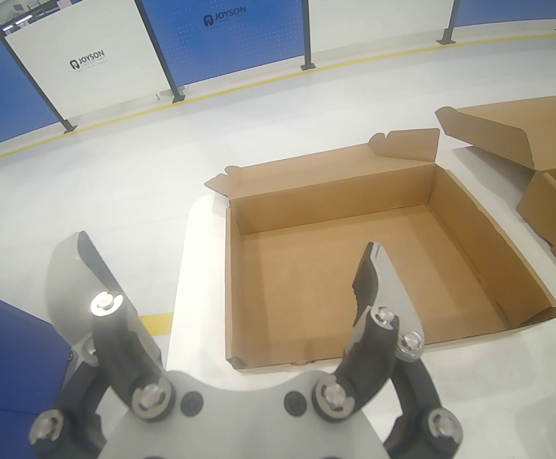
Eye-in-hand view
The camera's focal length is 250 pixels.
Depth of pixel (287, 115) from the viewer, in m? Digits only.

2.143

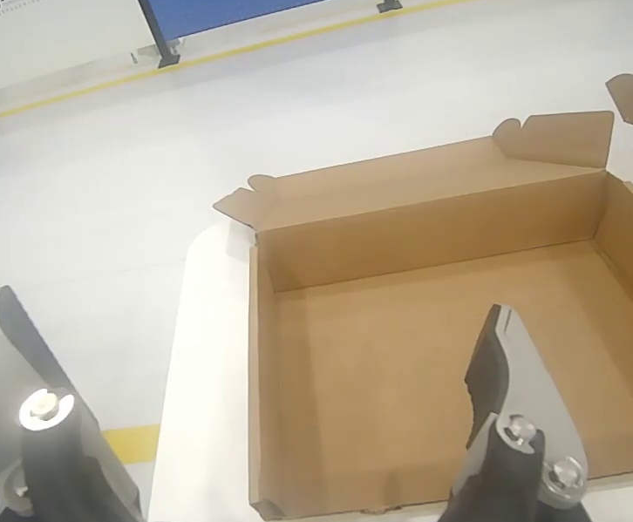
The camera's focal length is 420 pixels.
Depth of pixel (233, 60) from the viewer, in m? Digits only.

2.750

